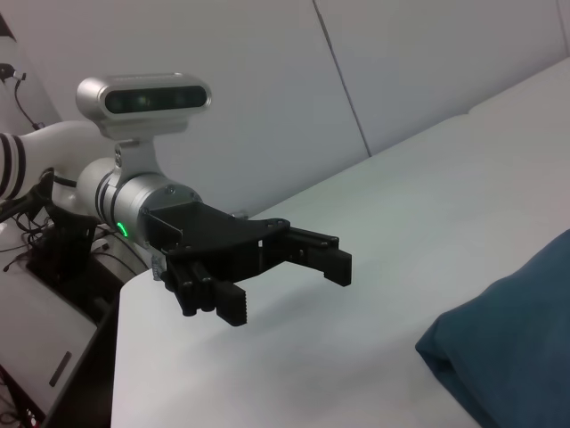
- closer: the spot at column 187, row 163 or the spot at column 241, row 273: The spot at column 241, row 273.
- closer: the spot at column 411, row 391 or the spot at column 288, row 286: The spot at column 411, row 391.
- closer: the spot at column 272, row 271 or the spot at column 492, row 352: The spot at column 492, row 352.
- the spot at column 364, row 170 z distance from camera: 32.7 inches.
